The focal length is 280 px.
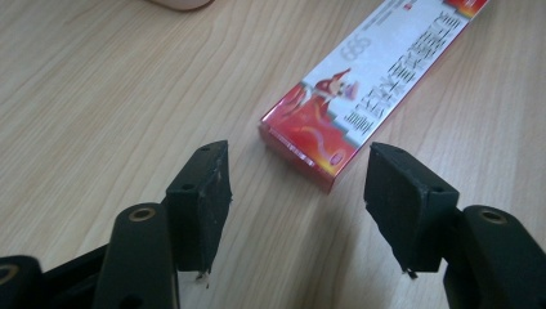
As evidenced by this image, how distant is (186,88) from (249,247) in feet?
0.311

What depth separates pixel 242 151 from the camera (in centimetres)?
14.0

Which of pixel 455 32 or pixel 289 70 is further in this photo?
pixel 289 70

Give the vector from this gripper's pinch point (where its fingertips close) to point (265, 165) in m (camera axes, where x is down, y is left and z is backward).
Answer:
(-0.002, 0.013, -0.022)

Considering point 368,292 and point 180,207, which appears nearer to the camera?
point 180,207

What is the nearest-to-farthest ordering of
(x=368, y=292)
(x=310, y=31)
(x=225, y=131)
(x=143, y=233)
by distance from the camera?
(x=143, y=233)
(x=368, y=292)
(x=225, y=131)
(x=310, y=31)

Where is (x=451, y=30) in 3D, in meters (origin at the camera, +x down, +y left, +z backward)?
(-0.058, -0.083, -0.130)

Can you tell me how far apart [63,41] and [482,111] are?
0.250 metres

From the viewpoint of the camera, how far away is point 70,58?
0.572 feet

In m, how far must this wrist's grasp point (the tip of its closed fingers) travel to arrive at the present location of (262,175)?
0.025

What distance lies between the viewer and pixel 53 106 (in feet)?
0.525

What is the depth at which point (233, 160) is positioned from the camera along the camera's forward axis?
138 mm

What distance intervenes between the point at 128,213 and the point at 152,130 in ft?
0.289

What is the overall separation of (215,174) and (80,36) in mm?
169

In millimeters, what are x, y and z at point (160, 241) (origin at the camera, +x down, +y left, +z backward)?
(19, 24, -60)

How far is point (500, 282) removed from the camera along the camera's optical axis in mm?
50

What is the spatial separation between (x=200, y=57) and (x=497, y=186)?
166mm

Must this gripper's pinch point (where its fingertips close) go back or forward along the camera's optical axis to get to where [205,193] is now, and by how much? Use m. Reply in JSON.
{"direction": "back", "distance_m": 0.041}

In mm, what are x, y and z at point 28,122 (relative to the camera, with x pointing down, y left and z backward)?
(-18, 138, -156)

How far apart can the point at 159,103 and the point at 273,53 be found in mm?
71

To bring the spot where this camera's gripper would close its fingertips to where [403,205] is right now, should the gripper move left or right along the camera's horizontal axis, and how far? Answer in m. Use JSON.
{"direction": "right", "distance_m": 0.027}

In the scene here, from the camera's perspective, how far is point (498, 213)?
2.66 inches

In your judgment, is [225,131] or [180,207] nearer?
[180,207]

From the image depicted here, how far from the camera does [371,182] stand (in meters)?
0.096

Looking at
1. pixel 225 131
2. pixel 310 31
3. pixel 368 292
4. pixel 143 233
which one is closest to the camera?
pixel 143 233

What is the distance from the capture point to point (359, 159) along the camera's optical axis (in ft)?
0.438

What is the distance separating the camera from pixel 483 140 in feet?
0.435
